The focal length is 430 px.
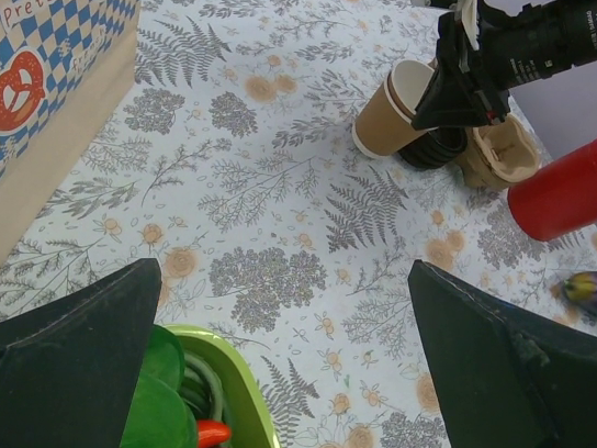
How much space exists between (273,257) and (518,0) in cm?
68.3

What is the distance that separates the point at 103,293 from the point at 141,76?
43.2cm

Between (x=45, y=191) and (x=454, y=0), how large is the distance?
37.4 cm

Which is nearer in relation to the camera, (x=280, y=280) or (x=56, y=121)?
(x=56, y=121)

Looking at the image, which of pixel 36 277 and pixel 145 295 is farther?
pixel 36 277

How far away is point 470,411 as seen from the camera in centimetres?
10.3

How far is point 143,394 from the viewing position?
24.7 cm

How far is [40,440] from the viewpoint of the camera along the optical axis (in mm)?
79

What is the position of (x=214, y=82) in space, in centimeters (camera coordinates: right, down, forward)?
(-10.1, -17.0, 51.5)

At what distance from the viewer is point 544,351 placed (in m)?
0.07

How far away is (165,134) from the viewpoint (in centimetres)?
46.1

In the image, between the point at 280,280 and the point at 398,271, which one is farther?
the point at 398,271

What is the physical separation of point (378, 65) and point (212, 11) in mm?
259

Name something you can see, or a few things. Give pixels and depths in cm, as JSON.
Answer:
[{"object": "brown cardboard cup carrier", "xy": [502, 155], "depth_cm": 64.1}, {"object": "round black lid", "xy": [436, 150], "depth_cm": 56.7}]

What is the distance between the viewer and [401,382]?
47.1 centimetres

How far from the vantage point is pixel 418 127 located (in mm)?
459

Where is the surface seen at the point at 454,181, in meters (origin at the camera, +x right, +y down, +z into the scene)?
(0.229, -0.062, 0.634)

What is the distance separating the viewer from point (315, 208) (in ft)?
1.67
